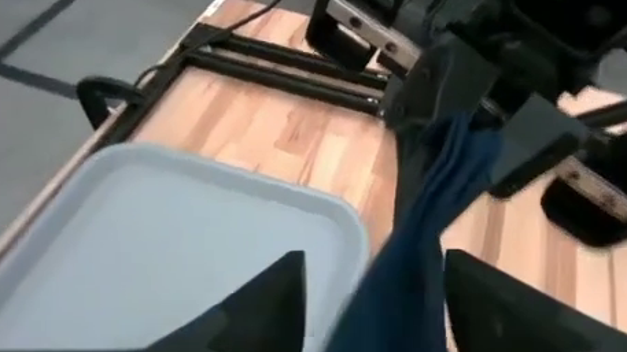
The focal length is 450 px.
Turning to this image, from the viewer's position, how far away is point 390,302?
0.11 m

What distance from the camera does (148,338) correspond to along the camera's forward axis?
435 mm

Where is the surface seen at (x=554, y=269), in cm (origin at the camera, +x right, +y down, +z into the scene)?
(27.9, 10.8, 49.2)

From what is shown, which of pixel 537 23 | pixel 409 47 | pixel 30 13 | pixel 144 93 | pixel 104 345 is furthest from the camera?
pixel 30 13

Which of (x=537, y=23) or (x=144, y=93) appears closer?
(x=537, y=23)

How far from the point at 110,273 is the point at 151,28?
1.84 meters

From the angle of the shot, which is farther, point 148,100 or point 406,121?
point 148,100

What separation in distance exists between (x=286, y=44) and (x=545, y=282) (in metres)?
0.50

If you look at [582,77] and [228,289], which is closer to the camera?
[582,77]

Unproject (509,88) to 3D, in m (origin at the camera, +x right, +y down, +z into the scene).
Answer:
(0.084, -0.038, 0.187)

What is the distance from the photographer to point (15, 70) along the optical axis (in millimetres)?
1844

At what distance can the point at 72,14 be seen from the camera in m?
2.10

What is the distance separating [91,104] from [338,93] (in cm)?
33.7

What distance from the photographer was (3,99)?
1754 mm

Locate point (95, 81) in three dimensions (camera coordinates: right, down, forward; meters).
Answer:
(-0.282, -0.122, 0.596)

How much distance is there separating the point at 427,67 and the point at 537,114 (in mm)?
47

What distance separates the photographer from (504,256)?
1.638 feet

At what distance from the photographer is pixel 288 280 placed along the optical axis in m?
0.09

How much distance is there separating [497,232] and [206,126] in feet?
1.30

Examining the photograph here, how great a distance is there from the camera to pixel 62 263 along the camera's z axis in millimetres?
481

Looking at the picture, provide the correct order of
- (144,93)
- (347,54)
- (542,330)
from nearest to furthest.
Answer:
(542,330) < (347,54) < (144,93)

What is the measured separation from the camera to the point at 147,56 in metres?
1.95

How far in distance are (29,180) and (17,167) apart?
78 mm
